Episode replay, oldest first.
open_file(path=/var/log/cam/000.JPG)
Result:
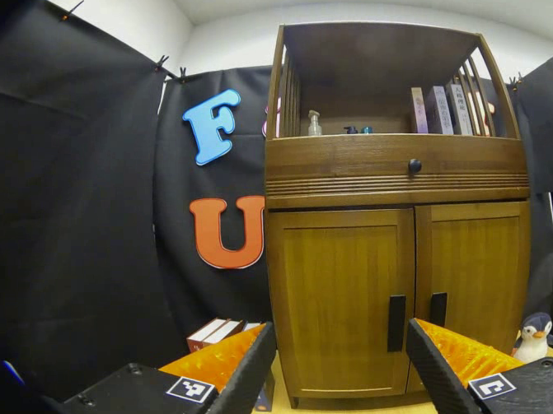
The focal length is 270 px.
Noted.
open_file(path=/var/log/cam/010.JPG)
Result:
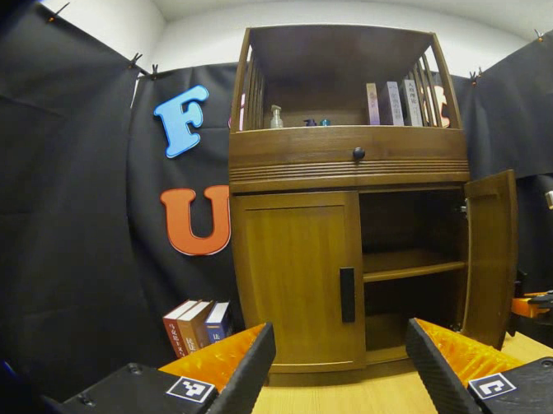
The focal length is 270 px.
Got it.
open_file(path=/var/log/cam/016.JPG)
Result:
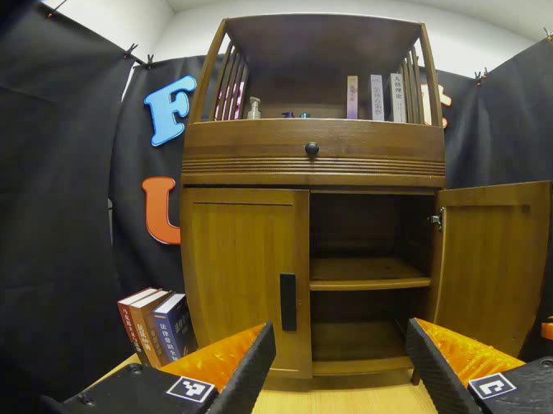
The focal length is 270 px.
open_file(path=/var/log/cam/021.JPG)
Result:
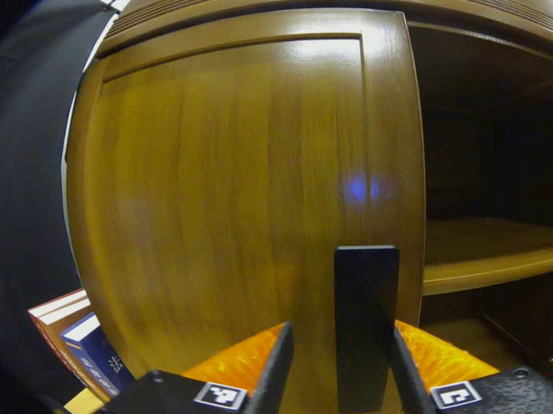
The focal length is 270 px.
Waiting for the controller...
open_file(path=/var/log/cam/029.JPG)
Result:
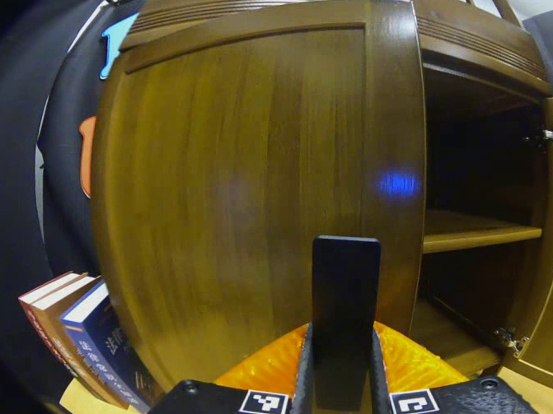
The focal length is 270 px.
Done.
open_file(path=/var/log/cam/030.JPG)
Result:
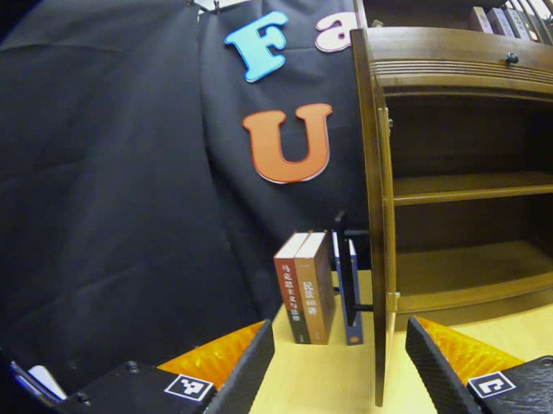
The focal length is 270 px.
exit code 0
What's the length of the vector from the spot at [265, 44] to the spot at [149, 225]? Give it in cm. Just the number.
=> 77.6
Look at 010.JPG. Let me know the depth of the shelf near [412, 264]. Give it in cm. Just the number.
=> 54.0
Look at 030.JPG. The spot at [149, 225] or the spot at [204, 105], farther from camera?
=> spot at [204, 105]
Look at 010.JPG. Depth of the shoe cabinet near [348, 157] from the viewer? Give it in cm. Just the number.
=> 51.1
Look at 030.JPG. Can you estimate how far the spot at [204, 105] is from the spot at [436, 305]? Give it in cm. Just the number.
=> 95.4
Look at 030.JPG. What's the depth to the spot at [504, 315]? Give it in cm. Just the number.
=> 40.0
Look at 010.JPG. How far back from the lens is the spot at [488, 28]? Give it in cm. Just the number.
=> 102.9
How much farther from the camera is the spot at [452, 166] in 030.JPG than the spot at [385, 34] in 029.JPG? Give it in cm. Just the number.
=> 48.7
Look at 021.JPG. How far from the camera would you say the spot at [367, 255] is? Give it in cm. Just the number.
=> 11.5
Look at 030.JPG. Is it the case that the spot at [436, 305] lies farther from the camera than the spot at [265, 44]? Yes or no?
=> no
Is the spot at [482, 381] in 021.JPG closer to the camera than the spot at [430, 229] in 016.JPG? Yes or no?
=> yes
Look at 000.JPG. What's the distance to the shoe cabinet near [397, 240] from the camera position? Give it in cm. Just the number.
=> 41.4
